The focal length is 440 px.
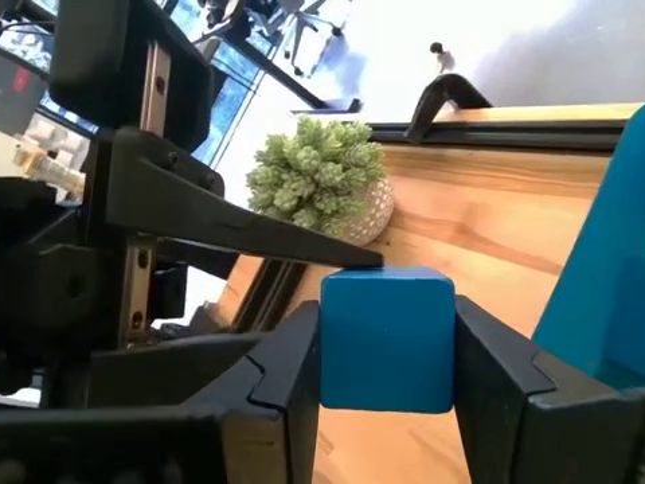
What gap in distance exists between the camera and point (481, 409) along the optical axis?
0.07 metres

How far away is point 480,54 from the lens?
1.70 metres

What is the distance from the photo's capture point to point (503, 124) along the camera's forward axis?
382mm

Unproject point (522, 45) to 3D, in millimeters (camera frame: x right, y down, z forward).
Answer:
(726, -716, 1554)

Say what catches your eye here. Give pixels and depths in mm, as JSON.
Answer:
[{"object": "blue cube", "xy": [386, 335], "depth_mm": 95}]

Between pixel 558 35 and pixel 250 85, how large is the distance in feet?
6.51

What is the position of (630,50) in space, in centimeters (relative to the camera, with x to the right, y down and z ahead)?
(89.0, -55.3, 121.9)

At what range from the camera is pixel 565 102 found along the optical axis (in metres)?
1.32

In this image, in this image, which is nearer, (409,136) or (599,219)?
(599,219)

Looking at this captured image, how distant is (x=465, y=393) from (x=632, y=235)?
25.9 cm

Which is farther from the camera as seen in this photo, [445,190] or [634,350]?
[445,190]

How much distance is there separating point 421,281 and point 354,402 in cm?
3.0

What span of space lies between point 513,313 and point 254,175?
259 mm

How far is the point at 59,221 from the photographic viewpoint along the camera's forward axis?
5.74 inches

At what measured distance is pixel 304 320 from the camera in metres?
0.09

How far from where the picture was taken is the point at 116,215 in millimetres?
139

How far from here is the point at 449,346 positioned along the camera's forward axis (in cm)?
8.2

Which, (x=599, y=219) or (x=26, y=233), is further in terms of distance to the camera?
(x=599, y=219)
